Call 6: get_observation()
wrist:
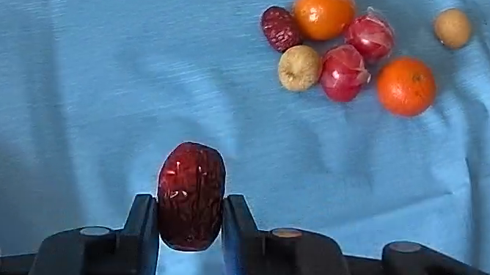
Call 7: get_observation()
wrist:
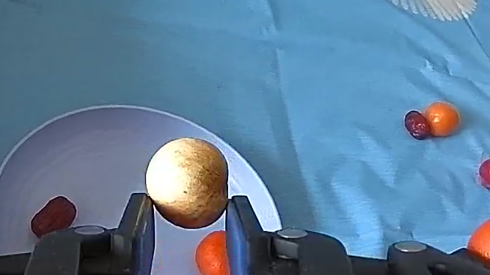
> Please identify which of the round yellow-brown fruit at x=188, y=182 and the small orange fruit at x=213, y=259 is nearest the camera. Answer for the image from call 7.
The round yellow-brown fruit is closer to the camera.
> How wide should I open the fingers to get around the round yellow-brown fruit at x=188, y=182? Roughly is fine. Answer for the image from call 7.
roughly 23 mm
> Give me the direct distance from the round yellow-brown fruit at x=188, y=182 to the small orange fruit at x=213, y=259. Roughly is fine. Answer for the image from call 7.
About 217 mm, straight-line.
